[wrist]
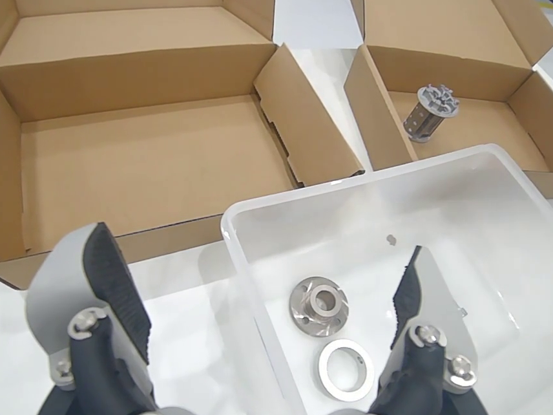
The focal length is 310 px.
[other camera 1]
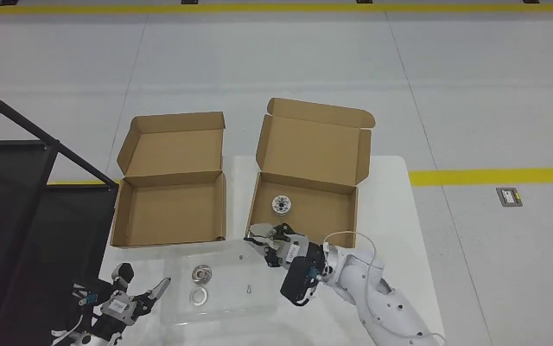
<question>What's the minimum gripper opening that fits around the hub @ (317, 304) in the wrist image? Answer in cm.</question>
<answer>~5.7 centimeters.</answer>
